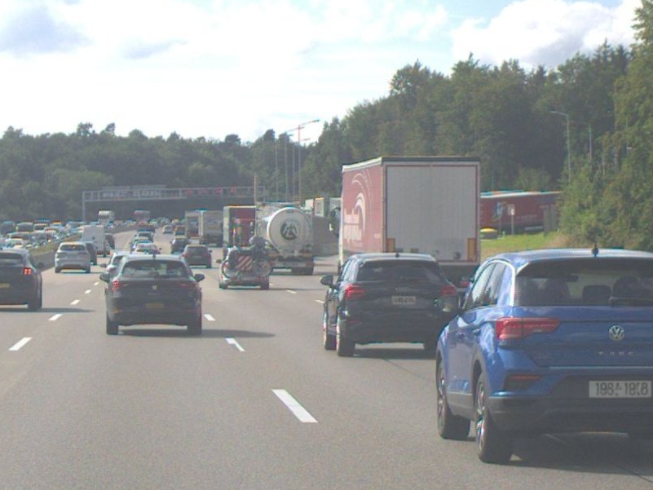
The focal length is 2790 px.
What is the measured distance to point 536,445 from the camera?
18.7 m

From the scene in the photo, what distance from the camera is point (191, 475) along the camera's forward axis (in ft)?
62.3

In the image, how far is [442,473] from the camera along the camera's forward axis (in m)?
19.2

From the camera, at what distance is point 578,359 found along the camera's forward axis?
18.5m

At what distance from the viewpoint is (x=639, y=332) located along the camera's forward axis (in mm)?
18392

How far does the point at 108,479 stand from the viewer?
18.7m

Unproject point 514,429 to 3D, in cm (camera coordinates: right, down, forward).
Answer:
(133, 129, 1984)

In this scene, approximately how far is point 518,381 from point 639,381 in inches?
46.7

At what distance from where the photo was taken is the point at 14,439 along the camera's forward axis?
2251cm

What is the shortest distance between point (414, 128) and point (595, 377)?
2097 inches

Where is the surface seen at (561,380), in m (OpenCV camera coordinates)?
(1.54, 0.88, 18.37)

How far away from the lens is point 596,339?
18.5m

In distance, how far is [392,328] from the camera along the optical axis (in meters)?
39.0

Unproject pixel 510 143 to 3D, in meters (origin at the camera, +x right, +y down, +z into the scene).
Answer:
(4.69, -2.56, 71.68)
